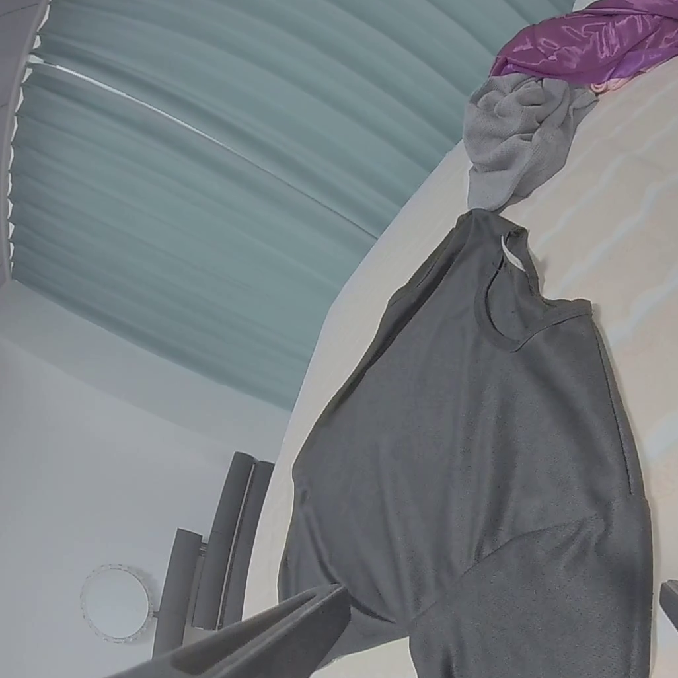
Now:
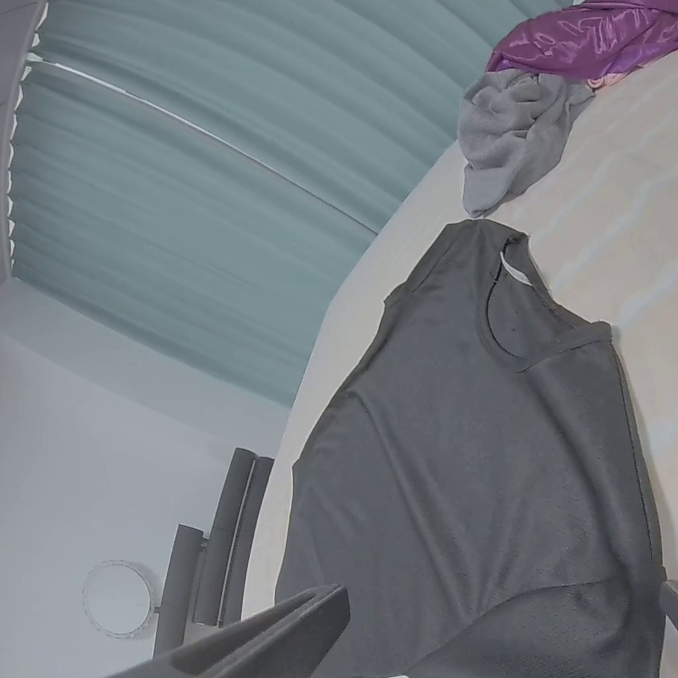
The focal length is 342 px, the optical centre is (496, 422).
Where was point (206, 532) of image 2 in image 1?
[205, 537]
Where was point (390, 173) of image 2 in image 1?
[387, 176]
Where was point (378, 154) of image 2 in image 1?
[379, 158]
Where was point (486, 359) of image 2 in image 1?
[495, 357]
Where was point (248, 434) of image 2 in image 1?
[247, 438]
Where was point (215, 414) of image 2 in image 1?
[214, 417]
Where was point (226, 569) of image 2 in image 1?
[225, 573]
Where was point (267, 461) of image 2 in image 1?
[267, 465]
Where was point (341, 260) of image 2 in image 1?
[341, 264]
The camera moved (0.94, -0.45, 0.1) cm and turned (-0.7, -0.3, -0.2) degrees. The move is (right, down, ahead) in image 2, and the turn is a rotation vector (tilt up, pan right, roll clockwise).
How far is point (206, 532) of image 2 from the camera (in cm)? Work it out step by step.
Same point in image 1: (205, 537)
Lens distortion: too large to triangulate
Depth ≈ 176.1 cm
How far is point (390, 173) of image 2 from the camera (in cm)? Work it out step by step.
Same point in image 1: (387, 176)
Lens distortion: too large to triangulate
Depth ≈ 132.3 cm
